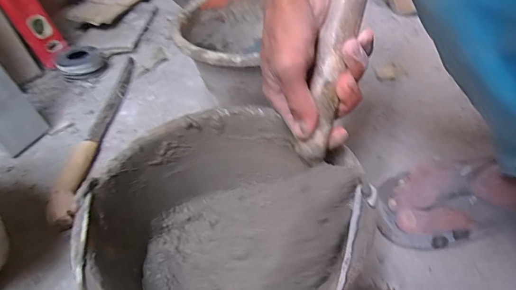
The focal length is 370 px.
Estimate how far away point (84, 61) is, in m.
0.71
